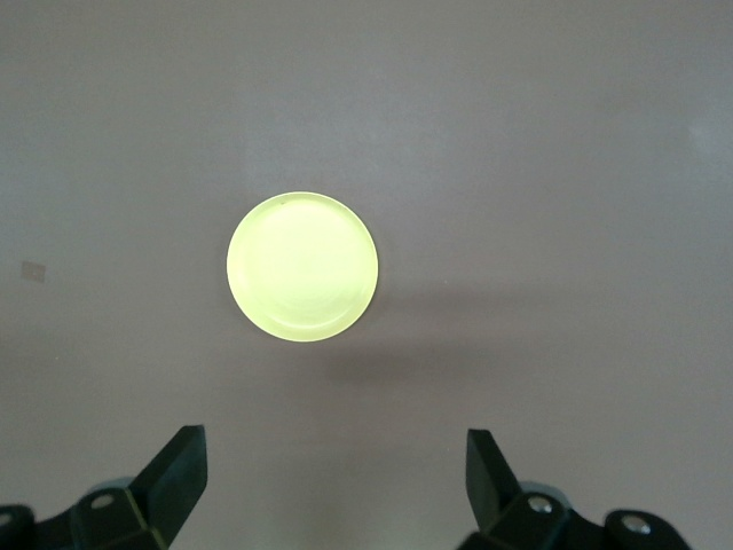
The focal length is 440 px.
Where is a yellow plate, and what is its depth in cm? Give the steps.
Location: (301, 258)
Edges: (227, 266), (377, 266)
Apparent span = 377 − 227 = 150 px
Real span ≈ 18.6 cm
Depth = focal length × real span ÷ apparent span = 440 × 18.6 ÷ 150 = 54.6 cm
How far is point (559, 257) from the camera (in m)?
0.557
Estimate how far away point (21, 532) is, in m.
0.097
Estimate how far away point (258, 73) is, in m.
0.532
